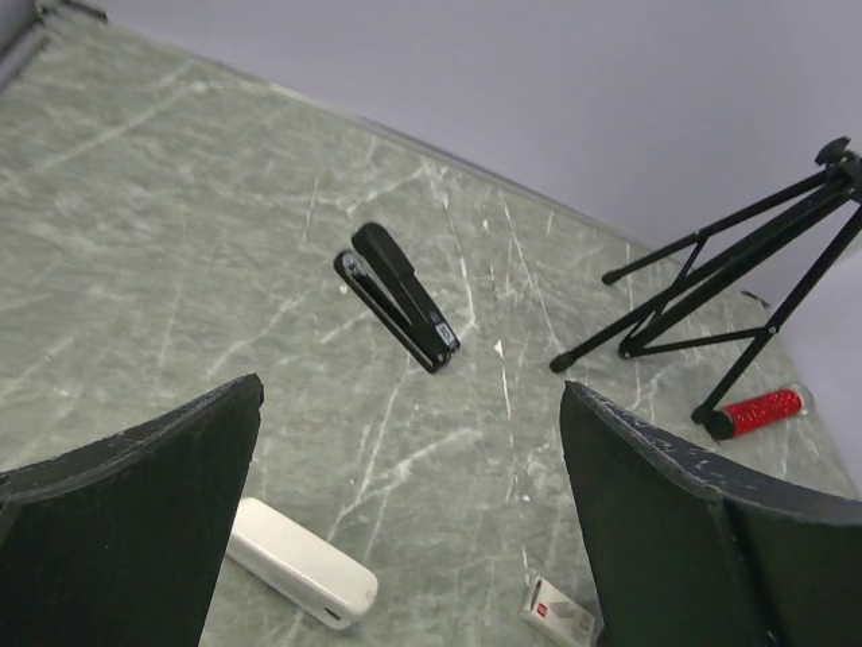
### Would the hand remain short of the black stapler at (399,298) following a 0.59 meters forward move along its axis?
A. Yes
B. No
B

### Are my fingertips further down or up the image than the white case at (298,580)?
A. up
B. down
A

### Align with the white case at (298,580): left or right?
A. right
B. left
B

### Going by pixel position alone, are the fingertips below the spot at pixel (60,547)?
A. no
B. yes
A

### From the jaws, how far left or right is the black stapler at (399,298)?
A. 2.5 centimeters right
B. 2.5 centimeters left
B

